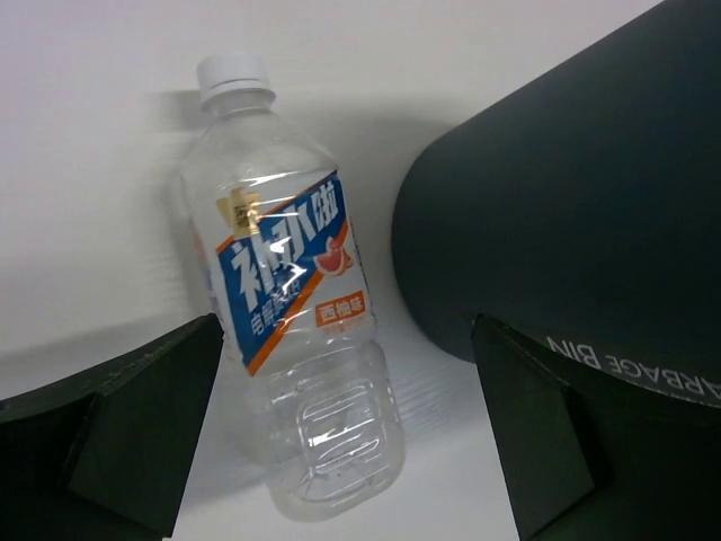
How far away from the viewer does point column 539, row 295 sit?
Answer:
16 cm.
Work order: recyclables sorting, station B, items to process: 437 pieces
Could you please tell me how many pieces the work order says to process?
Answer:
The work order says to process 437 pieces.
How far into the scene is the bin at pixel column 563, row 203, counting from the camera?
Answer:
14 cm.
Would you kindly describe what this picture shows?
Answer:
A clear bottle with a white cap and a blue, white and orange label lies on a pale surface between two dark gripper fingers, beside a dark rounded container marked "GARBAGE BIN".
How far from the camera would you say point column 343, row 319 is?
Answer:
18 cm.
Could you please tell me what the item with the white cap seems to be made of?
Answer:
Clear plastic
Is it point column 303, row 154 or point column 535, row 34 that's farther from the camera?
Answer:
Point column 535, row 34.
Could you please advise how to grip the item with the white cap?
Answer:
Please grip it gently around the middle so that its thin sides aren't crushed.
